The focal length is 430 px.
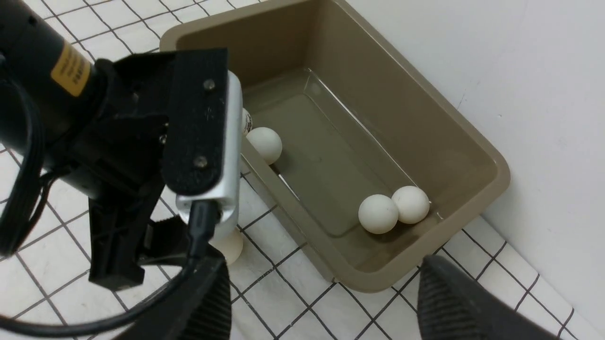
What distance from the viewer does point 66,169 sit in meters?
0.213

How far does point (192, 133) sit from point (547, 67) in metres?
0.327

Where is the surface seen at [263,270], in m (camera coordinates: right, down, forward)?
(-0.044, 0.086, 0.393)

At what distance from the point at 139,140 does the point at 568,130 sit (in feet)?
1.182

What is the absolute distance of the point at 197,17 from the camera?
0.549 m

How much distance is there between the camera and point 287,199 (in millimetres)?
336

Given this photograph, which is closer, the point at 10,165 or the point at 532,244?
the point at 10,165

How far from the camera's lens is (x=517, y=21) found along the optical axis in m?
0.377

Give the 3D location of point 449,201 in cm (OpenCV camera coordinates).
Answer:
(14.8, 2.6, 46.1)

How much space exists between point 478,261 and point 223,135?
0.365m

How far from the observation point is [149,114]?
210mm

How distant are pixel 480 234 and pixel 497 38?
0.212m

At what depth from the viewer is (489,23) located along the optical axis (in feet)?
1.297

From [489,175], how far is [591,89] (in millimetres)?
112

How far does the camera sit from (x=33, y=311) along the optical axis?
1.073 ft

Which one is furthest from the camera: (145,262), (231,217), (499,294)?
(499,294)

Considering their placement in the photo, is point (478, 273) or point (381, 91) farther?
point (381, 91)

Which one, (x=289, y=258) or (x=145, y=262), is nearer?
(x=145, y=262)

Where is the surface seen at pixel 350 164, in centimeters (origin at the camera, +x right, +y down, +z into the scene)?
(4.3, -1.5, 48.5)

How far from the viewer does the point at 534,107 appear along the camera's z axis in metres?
0.401

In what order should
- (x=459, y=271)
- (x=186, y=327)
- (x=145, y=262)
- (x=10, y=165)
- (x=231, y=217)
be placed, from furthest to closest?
(x=10, y=165), (x=145, y=262), (x=231, y=217), (x=459, y=271), (x=186, y=327)

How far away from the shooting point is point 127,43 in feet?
1.624

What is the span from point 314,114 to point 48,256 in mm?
303
